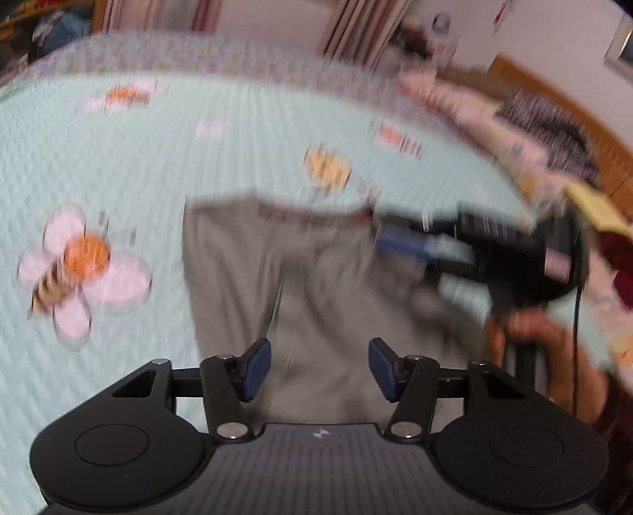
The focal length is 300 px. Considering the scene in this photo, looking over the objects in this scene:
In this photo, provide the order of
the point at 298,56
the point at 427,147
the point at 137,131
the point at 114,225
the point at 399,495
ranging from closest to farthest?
the point at 399,495 < the point at 114,225 < the point at 137,131 < the point at 427,147 < the point at 298,56

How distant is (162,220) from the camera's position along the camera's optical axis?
9.55 inches

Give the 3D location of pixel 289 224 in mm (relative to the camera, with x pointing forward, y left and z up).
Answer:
(288, 30, 49)

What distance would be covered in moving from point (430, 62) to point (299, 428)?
2.429 m

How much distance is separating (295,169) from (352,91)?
0.621 meters

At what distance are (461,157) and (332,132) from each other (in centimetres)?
45.0

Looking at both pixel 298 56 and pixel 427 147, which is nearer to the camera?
pixel 427 147

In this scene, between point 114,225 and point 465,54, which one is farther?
point 465,54

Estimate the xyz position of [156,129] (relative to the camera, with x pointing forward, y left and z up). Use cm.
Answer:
(33.2, 22.9, 20.3)

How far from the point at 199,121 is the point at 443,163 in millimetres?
524

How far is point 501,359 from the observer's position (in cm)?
20.4

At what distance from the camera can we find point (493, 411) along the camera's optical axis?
63 millimetres

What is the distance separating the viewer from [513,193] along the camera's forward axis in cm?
73.7

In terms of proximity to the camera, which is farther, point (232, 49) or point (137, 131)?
point (232, 49)

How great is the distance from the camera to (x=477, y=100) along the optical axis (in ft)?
3.110

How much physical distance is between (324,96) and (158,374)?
74.2 cm

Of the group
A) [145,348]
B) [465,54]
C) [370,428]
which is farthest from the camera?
[465,54]

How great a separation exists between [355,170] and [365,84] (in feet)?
2.531

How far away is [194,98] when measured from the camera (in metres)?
0.429

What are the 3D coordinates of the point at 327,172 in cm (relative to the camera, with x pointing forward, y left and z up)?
(39.0, -1.1, 13.9)

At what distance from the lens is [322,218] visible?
31.2 centimetres

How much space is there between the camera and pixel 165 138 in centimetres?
32.5

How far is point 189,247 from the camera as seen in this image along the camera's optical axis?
0.754 ft
